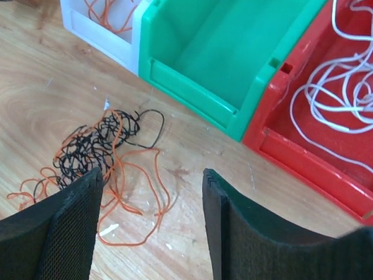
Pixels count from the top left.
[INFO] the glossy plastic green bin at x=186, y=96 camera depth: 276 mm.
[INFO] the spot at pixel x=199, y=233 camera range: 289 mm.
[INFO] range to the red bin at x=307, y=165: 235 mm.
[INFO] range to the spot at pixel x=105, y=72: 350 mm.
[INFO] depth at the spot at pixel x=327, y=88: 255 mm.
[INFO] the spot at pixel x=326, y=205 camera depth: 265 mm.
